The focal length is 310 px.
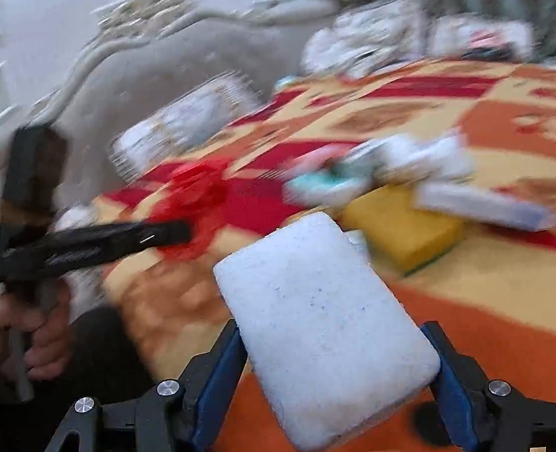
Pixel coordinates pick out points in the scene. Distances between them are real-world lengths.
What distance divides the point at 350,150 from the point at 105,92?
1191 millimetres

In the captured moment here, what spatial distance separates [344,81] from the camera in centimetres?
114.3

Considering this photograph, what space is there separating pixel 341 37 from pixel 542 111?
1.702 meters

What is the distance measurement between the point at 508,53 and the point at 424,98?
0.997 meters

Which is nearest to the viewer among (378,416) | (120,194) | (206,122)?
(378,416)

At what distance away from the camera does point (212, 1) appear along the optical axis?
4.834 ft

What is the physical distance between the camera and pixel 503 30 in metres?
1.053

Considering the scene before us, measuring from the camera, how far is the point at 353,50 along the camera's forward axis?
164.0cm

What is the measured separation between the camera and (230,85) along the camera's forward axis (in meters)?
1.257

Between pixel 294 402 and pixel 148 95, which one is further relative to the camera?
pixel 148 95

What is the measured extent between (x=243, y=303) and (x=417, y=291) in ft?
0.495

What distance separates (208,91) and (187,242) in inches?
46.04

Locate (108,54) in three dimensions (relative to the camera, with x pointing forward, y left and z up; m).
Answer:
(1.107, 0.807, 0.784)

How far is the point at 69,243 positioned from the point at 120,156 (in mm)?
1064

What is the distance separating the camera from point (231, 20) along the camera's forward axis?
1450 mm

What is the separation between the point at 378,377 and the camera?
83 millimetres

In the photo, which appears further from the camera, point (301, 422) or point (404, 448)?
point (404, 448)

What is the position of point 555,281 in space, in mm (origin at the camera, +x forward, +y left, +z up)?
(158, -203, -38)

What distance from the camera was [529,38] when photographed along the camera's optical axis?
0.977 meters

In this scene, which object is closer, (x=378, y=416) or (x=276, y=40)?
(x=378, y=416)

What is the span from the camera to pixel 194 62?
1.270 metres

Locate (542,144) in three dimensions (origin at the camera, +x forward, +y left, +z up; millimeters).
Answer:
(302, -356, 123)

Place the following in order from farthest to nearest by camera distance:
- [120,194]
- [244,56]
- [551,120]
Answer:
[244,56], [120,194], [551,120]
